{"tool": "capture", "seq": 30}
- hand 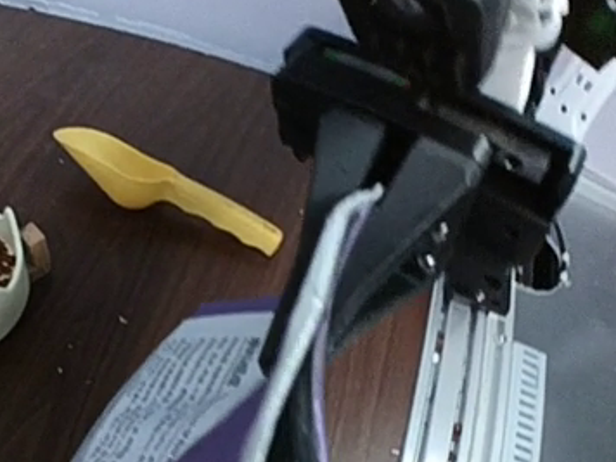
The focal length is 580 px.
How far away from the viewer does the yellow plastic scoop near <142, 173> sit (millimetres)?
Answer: 509 millimeters
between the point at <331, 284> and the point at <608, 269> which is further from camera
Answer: the point at <608, 269>
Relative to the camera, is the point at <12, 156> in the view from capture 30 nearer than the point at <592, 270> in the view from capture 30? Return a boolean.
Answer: true
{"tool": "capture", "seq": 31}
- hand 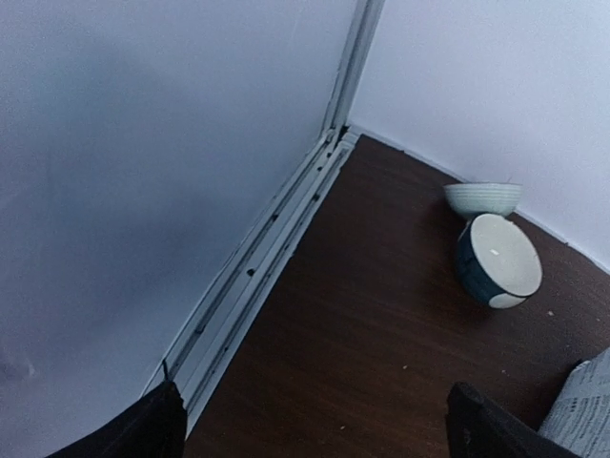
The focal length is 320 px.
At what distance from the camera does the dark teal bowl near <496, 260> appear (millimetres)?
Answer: 350 millimeters
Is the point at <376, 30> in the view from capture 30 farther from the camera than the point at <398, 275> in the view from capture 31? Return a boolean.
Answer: false
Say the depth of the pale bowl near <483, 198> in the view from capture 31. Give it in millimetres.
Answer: 350 millimeters
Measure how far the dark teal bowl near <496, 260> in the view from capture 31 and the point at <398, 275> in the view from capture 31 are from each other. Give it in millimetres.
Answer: 130 millimeters
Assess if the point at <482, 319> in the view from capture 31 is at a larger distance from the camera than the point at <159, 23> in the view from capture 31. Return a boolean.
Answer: true
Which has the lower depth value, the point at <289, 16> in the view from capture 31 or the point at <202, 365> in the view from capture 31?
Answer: the point at <289, 16> in the view from capture 31
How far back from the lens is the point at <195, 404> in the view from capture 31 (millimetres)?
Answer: 230 millimeters
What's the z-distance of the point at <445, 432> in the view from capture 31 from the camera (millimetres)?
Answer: 250 millimeters
